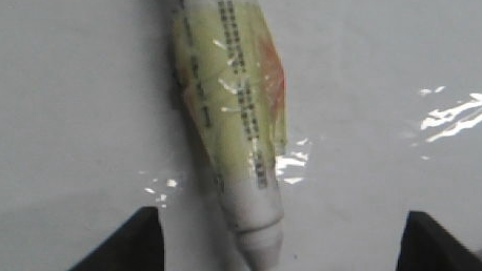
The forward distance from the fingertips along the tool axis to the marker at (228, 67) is 3.0 cm.
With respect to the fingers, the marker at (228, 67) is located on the left.
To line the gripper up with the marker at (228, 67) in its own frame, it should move 1.4 cm to the left and 3.3 cm up.
